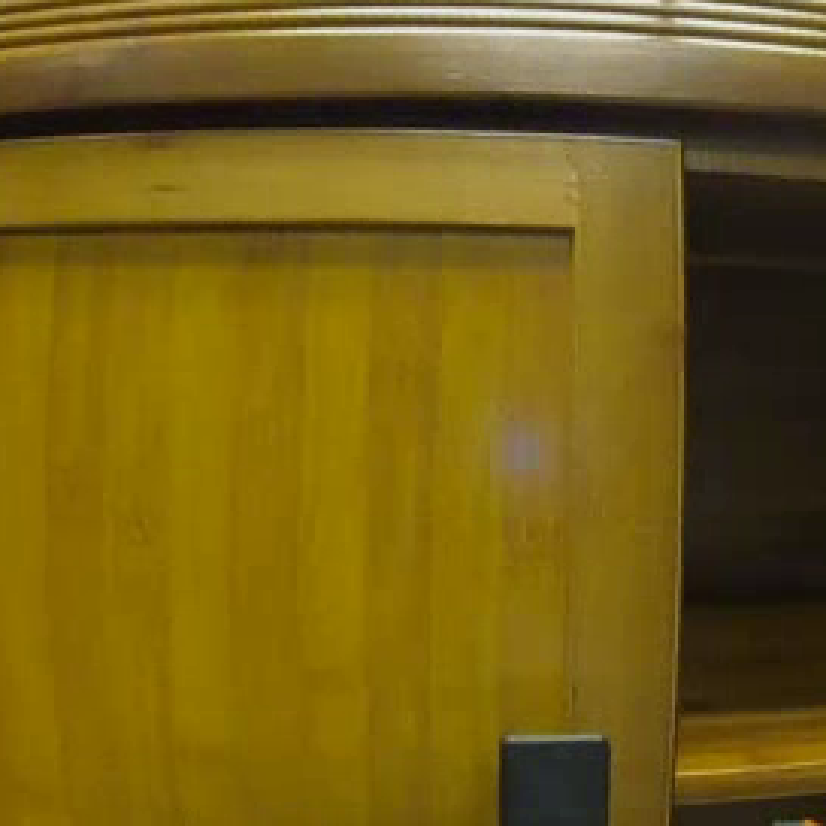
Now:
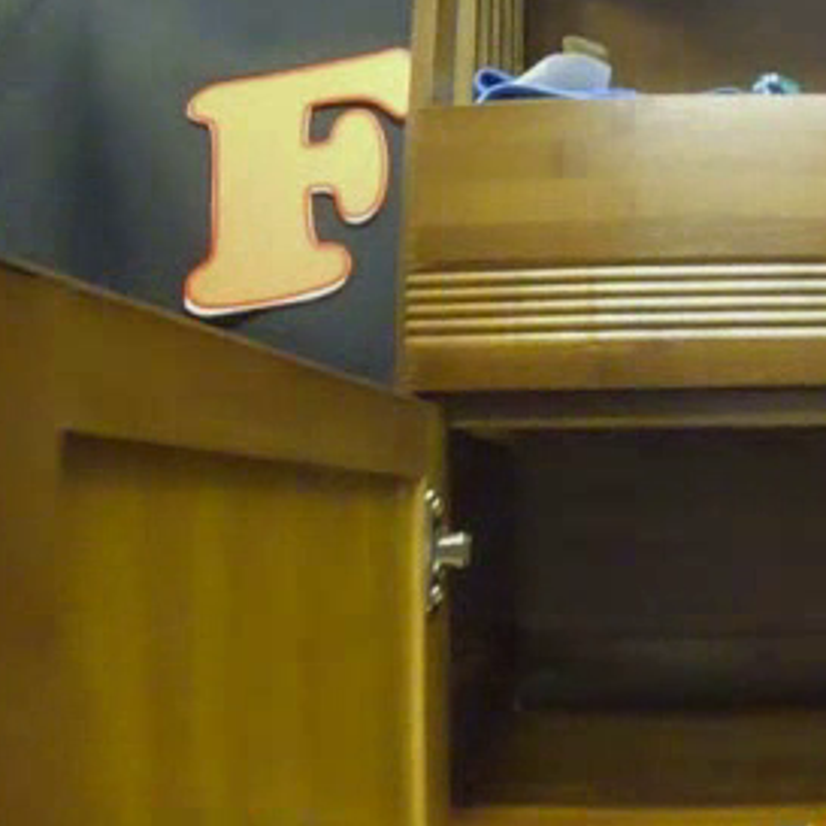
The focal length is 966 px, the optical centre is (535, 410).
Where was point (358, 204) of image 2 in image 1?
hidden
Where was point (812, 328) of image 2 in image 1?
[334, 29]
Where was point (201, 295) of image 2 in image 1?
out of view
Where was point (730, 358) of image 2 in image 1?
[215, 67]
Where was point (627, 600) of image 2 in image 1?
hidden
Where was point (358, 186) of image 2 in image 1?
hidden
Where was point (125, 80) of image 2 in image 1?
out of view
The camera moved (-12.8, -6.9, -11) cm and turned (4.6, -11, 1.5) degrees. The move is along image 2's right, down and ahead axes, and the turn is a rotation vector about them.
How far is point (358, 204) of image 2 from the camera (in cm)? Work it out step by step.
Same point in image 1: hidden, so can't triangulate
Depth by eye ≈ 100.5 cm
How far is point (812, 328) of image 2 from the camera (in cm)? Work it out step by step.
Same point in image 1: (334, 29)
Lens distortion: too large to triangulate
Depth by eye ≈ 39.8 cm
